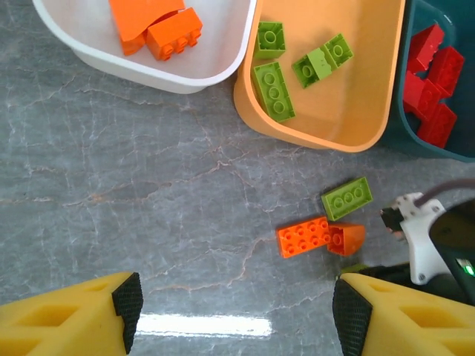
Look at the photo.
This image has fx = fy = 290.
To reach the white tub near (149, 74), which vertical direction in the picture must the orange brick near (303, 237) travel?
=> Up.
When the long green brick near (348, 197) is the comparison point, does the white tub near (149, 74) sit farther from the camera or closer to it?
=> Closer.
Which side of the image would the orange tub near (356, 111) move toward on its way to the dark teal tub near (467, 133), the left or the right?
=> Right.
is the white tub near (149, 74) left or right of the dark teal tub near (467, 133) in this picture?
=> Left.
